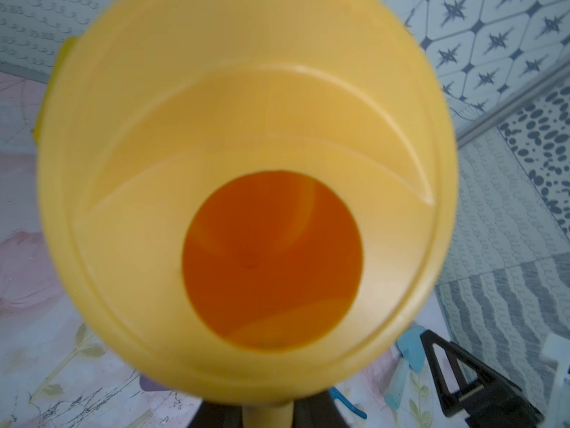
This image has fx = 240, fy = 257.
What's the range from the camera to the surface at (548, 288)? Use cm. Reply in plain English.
The distance between the lens and the surface at (548, 288) is 55.9 cm.

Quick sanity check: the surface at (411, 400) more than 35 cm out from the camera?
yes

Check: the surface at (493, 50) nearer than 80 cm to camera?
yes

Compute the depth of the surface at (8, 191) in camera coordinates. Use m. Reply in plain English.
The depth of the surface at (8, 191) is 0.334 m.

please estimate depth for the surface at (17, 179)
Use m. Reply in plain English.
The distance between the lens and the surface at (17, 179) is 0.346 m.

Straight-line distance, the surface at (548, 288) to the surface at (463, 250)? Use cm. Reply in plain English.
In the real scene, the surface at (548, 288) and the surface at (463, 250) are separated by 17.3 cm, point to point.

